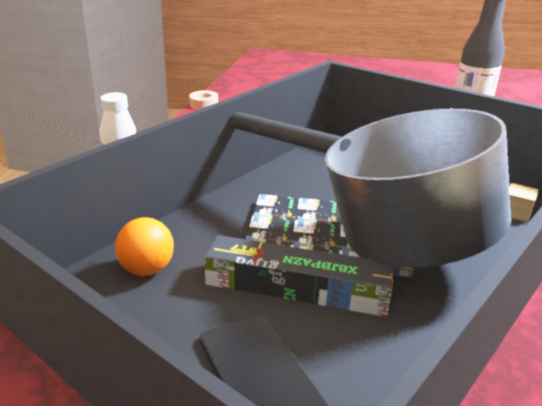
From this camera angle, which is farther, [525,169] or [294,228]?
[525,169]

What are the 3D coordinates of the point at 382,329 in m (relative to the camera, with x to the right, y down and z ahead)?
(0.103, 0.118, 0.521)

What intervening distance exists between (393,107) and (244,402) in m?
0.621

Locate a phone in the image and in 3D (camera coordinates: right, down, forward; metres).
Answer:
[270, 377], at (-0.001, 0.144, 0.452)

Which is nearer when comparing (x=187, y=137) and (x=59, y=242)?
(x=59, y=242)

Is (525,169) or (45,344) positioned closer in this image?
(45,344)

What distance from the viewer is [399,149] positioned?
0.647 metres

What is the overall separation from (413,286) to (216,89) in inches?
26.63

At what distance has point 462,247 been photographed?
0.517 meters

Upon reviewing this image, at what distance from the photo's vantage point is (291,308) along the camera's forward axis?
0.540 m

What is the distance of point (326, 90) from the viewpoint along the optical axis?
34.82 inches

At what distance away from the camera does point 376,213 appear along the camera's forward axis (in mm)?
517

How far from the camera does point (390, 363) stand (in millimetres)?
483

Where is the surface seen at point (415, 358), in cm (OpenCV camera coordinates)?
(12.6, 13.6, 49.1)

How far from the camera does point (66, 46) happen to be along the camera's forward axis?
2332mm

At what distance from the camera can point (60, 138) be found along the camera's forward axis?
8.455 ft

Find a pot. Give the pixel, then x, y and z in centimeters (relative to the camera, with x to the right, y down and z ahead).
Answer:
[413,204], at (12.5, 0.1, 49.7)

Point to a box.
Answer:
(300,275)

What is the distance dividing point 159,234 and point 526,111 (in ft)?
1.597

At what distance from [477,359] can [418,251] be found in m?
0.113

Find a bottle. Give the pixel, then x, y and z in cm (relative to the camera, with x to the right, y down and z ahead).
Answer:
(485,45), at (32.2, -23.7, 86.0)
